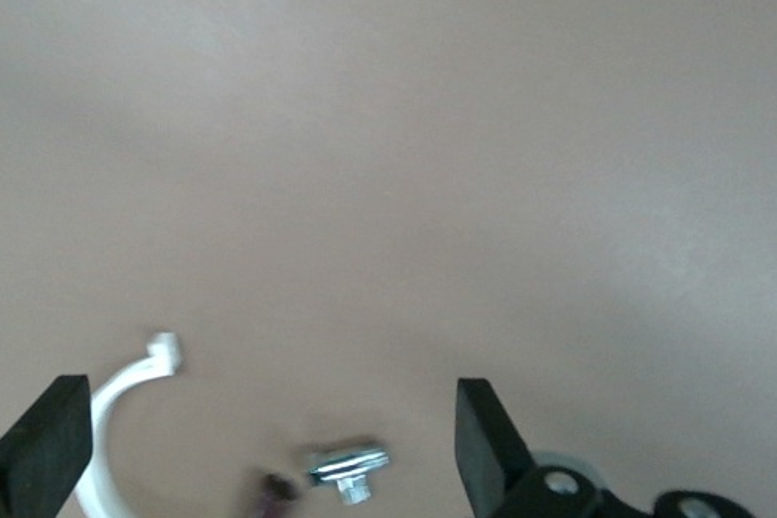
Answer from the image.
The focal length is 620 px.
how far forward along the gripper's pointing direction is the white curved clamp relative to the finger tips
301 millimeters
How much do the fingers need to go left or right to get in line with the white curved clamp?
150 millimeters left
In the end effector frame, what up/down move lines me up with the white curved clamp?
230 millimeters down
